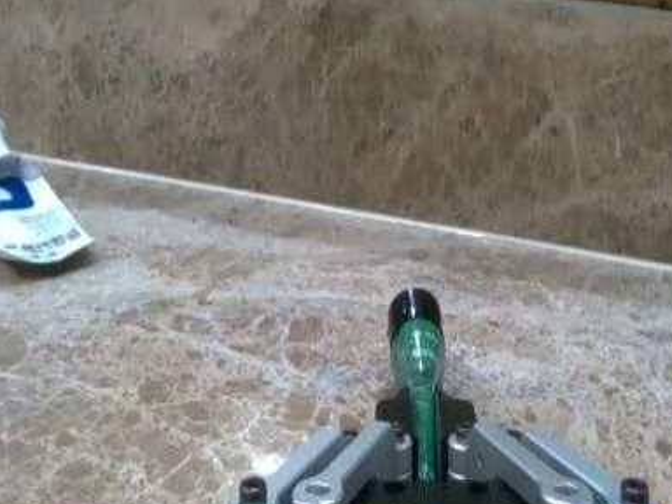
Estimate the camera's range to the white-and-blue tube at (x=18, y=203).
About 15.5 in.
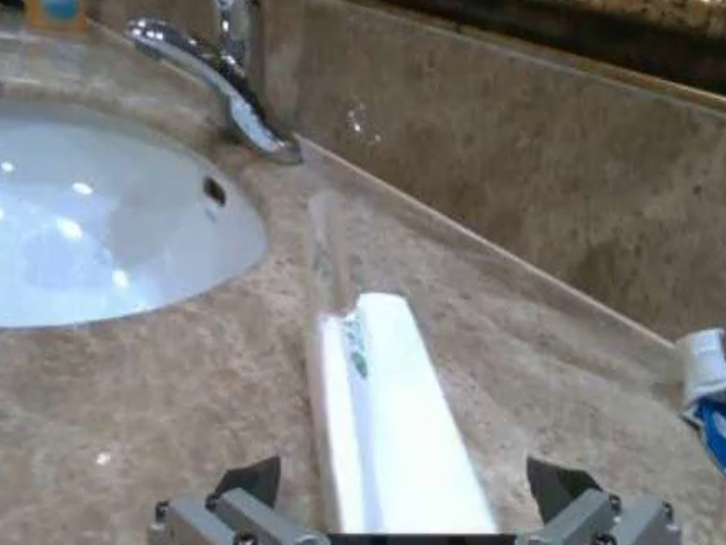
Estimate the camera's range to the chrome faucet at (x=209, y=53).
About 20.5 in.
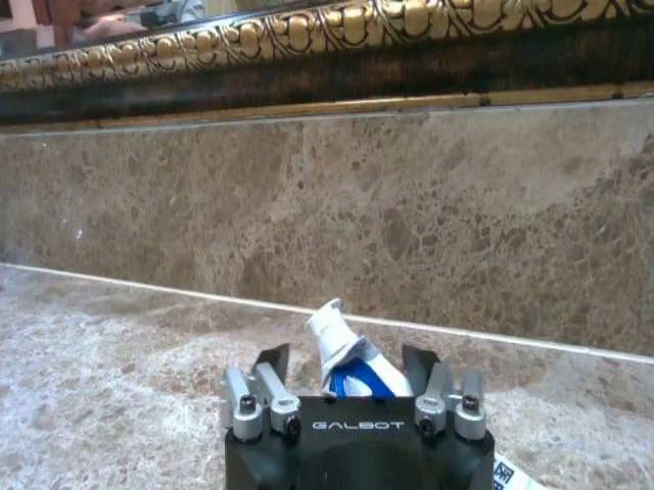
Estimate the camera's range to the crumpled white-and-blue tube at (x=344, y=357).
About 8.1 in.
